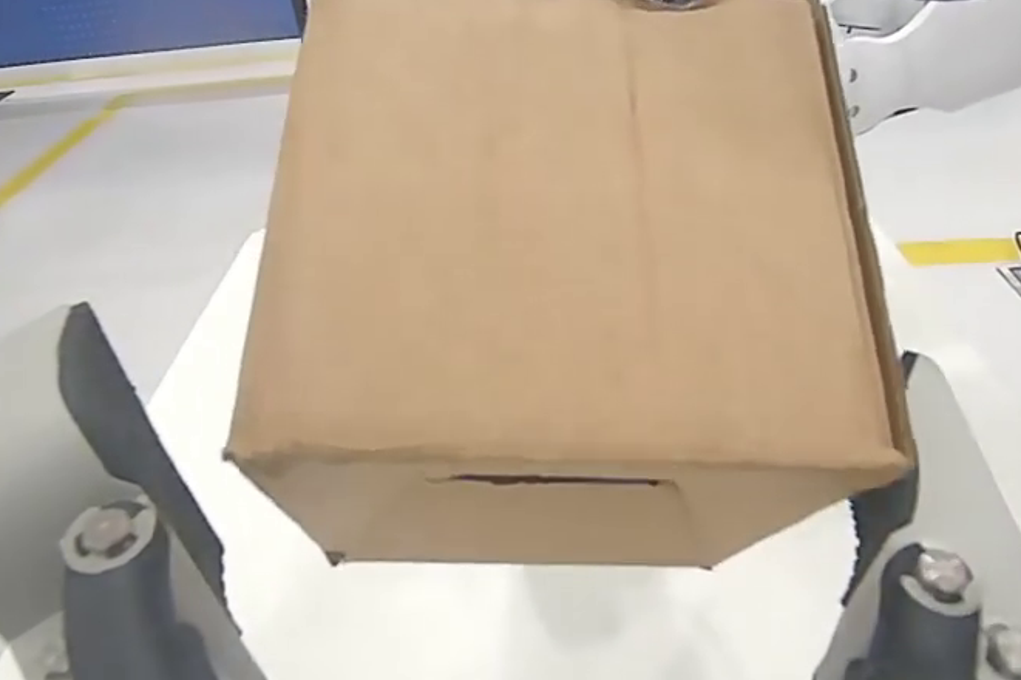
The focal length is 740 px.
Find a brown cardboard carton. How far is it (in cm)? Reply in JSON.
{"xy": [569, 306], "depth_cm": 8.9}
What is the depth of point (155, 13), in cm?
300.7
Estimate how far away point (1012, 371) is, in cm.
138.4
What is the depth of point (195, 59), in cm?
315.0
